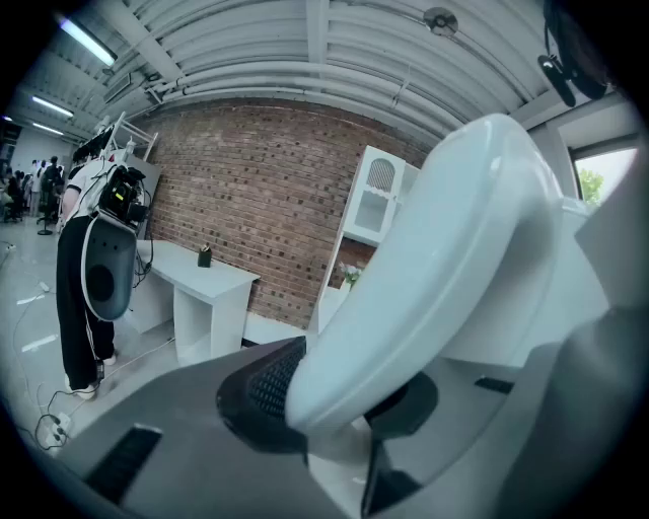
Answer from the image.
How far away from the viewer does the spot at pixel (230, 226) sit? Answer in a sentence.

The spot at pixel (230, 226) sits about 4.2 feet away.

What distance is there between the spot at pixel (243, 284) and the spot at pixel (230, 226)? Tell me briefly.

~2.1 feet

If I'm looking through this camera, how far away is the spot at pixel (265, 267)? Tell me briefly.

Roughly 4.4 feet from the viewpoint.

Are the camera and the spot at pixel (248, 325) separated by more than 2.2 feet? (Y/N)

Y.

